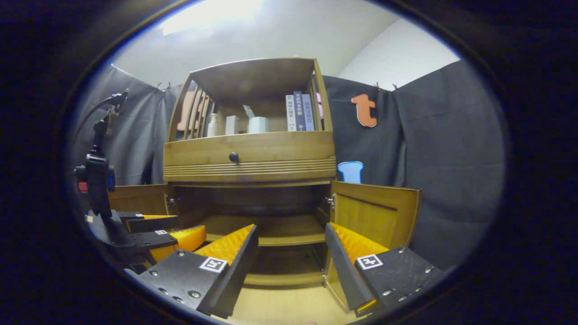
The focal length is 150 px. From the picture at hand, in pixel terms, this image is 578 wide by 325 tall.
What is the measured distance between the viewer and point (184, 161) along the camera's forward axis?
0.310 feet

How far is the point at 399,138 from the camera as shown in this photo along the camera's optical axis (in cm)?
20.4

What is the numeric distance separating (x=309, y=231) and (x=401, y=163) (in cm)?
20.5

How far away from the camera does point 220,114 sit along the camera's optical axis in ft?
0.699

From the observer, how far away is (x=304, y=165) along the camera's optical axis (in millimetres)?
100

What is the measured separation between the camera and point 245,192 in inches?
7.41

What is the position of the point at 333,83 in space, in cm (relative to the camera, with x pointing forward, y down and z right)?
(25.2, -19.9, 9.3)

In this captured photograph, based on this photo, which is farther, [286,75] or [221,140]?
[286,75]

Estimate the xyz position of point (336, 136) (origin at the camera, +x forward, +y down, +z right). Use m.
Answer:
(0.220, -0.053, 0.075)

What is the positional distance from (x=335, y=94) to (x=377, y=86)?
13.2 centimetres

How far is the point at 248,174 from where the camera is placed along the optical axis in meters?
0.097

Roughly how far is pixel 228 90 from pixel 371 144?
248mm

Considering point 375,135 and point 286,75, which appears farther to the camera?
point 375,135

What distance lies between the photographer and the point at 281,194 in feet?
0.626

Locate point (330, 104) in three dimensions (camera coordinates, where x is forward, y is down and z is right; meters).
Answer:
(0.237, -0.129, 0.074)

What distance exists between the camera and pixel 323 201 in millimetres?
134

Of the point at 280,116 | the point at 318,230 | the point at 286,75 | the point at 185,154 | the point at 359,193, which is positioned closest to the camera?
the point at 359,193

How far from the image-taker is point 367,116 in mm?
223

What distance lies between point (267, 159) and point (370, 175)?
0.179m

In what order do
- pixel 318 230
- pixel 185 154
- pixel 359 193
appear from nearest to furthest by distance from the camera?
pixel 359 193 → pixel 185 154 → pixel 318 230

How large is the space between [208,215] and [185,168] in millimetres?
107

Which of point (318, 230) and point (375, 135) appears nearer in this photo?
point (318, 230)

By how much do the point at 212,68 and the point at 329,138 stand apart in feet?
0.567
